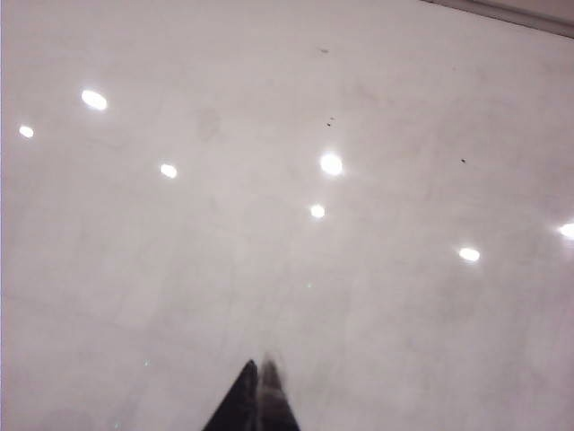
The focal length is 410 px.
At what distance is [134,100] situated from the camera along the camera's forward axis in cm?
38.3

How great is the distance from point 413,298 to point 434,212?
80 mm

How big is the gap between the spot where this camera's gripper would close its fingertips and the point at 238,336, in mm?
262

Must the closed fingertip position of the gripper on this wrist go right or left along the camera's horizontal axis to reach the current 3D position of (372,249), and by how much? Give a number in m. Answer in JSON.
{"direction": "right", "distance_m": 0.081}

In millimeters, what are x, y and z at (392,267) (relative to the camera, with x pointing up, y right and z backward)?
(-47, 89, -361)

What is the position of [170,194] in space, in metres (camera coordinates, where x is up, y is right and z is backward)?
(0.018, -0.109, -0.367)

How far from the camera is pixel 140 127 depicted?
37.8cm

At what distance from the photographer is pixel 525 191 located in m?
0.377

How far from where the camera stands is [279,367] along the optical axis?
34.3cm

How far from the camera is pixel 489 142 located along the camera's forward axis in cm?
38.6

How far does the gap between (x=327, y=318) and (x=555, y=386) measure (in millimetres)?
199

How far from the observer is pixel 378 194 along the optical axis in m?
0.374

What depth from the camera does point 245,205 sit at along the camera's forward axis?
0.368 metres

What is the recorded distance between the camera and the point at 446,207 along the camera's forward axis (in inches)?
14.66

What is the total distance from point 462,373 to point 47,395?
1.125 feet

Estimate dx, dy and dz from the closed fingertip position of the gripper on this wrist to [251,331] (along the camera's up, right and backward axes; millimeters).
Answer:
(-63, -26, -252)

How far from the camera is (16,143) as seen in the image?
371 millimetres

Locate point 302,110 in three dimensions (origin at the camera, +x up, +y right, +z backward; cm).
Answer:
(9.8, 1.0, -38.7)

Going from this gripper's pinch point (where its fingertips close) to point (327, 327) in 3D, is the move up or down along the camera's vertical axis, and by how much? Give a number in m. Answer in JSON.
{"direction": "down", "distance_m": 0.060}

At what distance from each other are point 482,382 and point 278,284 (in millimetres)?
190

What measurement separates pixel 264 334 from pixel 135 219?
0.151m

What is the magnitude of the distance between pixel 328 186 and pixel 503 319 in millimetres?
190
